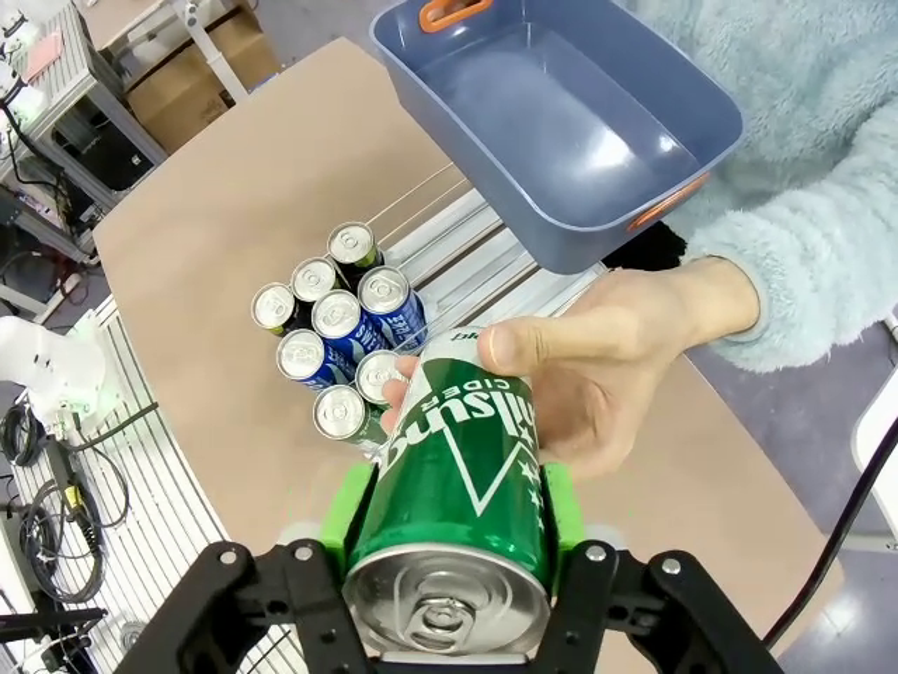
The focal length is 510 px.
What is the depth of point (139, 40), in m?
1.607
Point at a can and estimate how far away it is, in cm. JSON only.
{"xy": [446, 579], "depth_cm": 9.5}
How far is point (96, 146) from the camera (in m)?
1.662
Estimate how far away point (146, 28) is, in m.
1.586
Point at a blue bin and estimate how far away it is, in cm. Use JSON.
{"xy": [581, 122], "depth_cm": 42.2}
